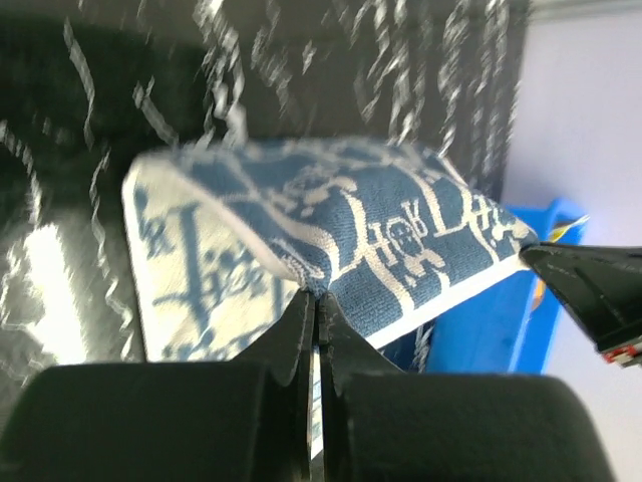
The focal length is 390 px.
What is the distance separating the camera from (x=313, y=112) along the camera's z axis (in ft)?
1.007

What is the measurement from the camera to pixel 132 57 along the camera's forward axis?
0.201 meters

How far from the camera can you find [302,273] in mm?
145

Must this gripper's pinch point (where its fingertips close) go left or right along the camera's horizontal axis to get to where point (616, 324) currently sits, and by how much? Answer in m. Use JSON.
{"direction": "right", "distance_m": 0.208}

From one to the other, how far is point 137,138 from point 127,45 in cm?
4.6

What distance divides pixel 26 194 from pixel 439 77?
411 mm

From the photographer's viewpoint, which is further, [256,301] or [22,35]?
[256,301]

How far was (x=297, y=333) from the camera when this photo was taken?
93 millimetres

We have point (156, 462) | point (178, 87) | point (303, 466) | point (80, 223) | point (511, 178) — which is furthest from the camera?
point (511, 178)

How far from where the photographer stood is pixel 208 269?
0.862 ft

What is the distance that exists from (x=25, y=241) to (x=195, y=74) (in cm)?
12.6

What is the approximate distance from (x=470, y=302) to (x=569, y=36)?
18.95 inches

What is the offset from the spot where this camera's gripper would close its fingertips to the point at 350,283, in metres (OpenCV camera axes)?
(0.015, -0.001, 0.035)

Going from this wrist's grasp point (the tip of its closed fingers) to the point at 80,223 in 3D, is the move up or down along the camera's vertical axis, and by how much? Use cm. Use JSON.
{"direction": "up", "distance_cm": 3.0}

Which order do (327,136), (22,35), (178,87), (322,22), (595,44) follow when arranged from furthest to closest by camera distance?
1. (595,44)
2. (327,136)
3. (322,22)
4. (178,87)
5. (22,35)

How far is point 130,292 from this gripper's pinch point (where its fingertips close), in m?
0.138

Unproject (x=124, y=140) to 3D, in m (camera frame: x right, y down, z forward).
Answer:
(-0.106, -0.056, 0.207)

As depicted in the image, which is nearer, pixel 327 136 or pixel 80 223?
pixel 80 223

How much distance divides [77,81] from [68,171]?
0.043 metres

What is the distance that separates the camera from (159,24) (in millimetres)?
206

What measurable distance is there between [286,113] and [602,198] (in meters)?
0.641

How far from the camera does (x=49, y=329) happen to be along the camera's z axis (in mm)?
201

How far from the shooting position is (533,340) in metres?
0.723

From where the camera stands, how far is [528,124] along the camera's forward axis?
0.714 meters

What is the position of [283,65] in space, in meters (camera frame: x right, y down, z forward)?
(-0.028, -0.126, 0.274)

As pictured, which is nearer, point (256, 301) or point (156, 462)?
point (156, 462)

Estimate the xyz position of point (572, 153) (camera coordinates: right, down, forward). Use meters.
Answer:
(0.440, -0.161, 0.683)
